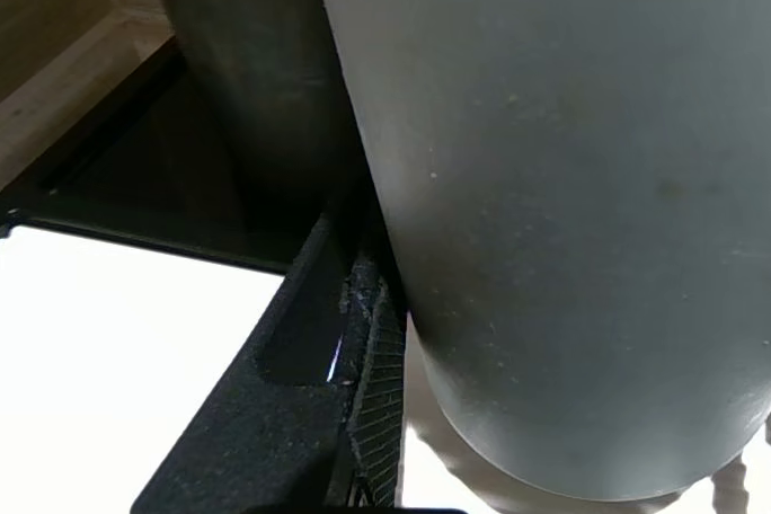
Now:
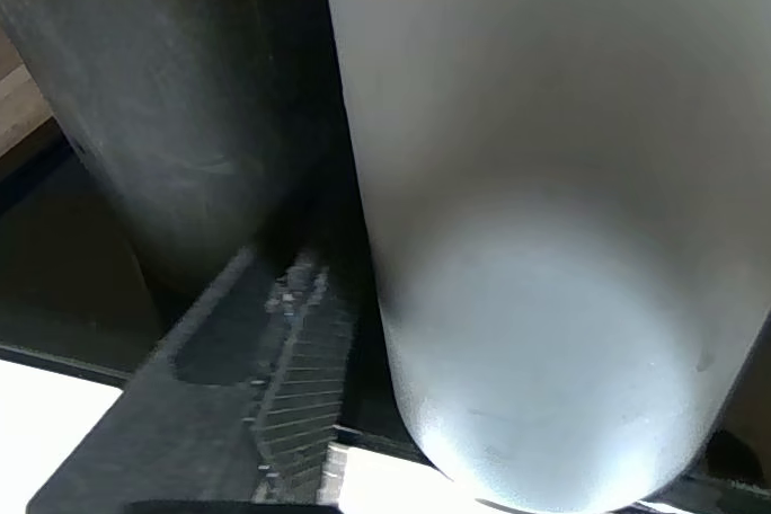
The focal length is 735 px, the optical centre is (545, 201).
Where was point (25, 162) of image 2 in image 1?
[128, 98]
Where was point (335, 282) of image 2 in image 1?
on the gripper
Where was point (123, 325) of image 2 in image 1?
[232, 222]
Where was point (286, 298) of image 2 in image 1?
on the gripper
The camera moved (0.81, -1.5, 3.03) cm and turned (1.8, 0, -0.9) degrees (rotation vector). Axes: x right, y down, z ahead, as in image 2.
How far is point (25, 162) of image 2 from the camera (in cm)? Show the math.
Match in image 1: (128, 98)
Lens distortion: small
Corrected for the turn = (128, 98) rotated by (-1.8, 0, 0.9) degrees = (131, 115)
Shift in x = 131 - 25 = 106 px
Pixels from centre = 131 - 545 = -414 px
Depth = (focal length * move right - pixels from centre * move ahead) / shift = (735 * 0.81 - (-414) * 3.03) / 106 = (595.35 - (-1254.42)) / 106 = 1849.77 / 106 = 17.5 cm
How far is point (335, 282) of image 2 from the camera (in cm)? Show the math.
Match in image 1: it moves with the camera, so can't triangulate
Depth: about 9.8 cm
